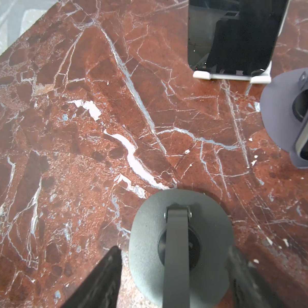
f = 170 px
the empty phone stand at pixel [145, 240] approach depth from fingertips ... 3 centimetres.
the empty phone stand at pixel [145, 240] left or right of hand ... Left.
